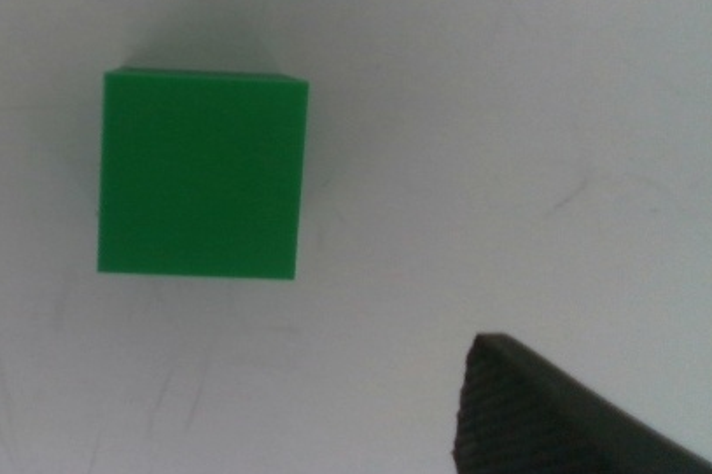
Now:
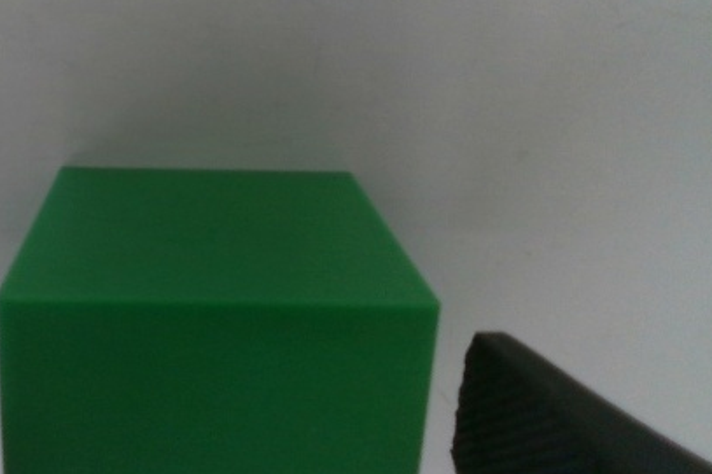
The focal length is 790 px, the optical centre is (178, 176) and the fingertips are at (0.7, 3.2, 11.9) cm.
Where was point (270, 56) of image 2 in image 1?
[238, 6]
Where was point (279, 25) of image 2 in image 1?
out of view
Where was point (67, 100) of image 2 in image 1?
[125, 28]
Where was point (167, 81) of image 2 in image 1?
[180, 19]
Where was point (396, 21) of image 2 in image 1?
out of view
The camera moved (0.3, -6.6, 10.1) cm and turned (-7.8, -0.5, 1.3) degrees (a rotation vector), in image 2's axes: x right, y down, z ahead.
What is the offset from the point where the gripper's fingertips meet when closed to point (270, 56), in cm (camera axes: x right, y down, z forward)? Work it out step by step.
In image 1: (238, 6)
Lens distortion: small
Without the rotation = (238, 6) rotated by (7.8, 0.5, -1.3) degrees = (242, -112)
Disparity in y = -112 − 56 = -168 px
Pixels from centre = -112 − 176 = -288 px
Depth = (focal length × move down − pixels from centre × move ahead) ÷ disparity = (790 × (-6.6) − (-288) × 10.1) ÷ (-168) = (-5214 − (-2908.8)) ÷ (-168) = -2305.2 ÷ (-168) = 13.7 cm
Right of the camera = (x − centre x) × depth ÷ focal length = (270 − 178) × 13.7 ÷ 790 = 1.6 cm
Down from the camera = (y − centre y) × depth ÷ focal length = (56 − 176) × 13.7 ÷ 790 = -2.1 cm
Offset = (right, down, depth) − fingertips = (1.6, -2.1, 13.7) − (0.7, 3.2, 11.9) = (0.9, -5.3, 1.8) cm
If I closed now, would that point be between the fingertips? no
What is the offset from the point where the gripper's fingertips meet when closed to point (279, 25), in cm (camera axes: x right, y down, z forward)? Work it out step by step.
In image 1: out of view, so can't triangulate
Depth by eye ≈ 13.4 cm
Right of the camera = (x − centre x) × depth ÷ focal length = (279 − 178) × 13.4 ÷ 790 = 1.7 cm
Down from the camera = (y − centre y) × depth ÷ focal length = (25 − 176) × 13.4 ÷ 790 = -2.6 cm
Offset = (right, down, depth) − fingertips = (1.7, -2.6, 13.4) − (0.7, 3.2, 11.9) = (1.0, -5.8, 1.5) cm
If I closed now, would that point be between the fingertips? no
